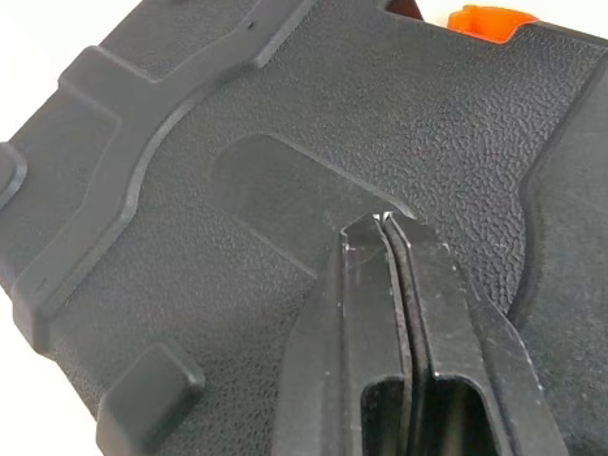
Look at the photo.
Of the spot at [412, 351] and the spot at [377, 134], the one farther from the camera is the spot at [377, 134].
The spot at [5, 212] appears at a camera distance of 16.7 cm.
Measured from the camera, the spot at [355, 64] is 13.9 cm away.
